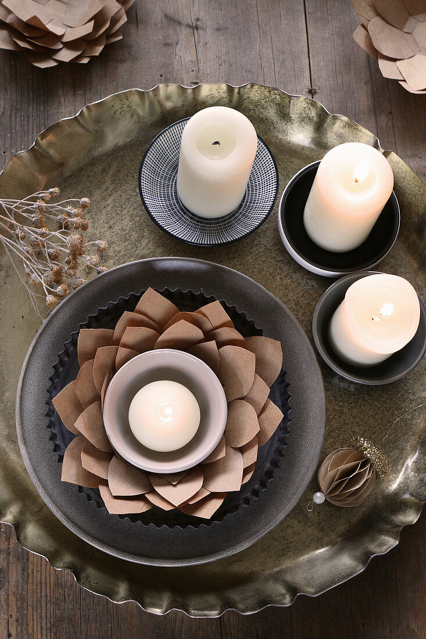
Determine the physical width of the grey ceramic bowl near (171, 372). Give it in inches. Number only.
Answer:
3.8
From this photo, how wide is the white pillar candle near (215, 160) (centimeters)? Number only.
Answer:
6.0
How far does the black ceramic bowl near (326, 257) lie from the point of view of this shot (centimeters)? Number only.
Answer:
72.6
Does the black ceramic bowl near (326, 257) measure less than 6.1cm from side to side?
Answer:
No
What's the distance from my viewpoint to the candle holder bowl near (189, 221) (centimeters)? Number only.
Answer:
72.1
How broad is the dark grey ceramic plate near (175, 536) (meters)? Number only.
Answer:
0.263
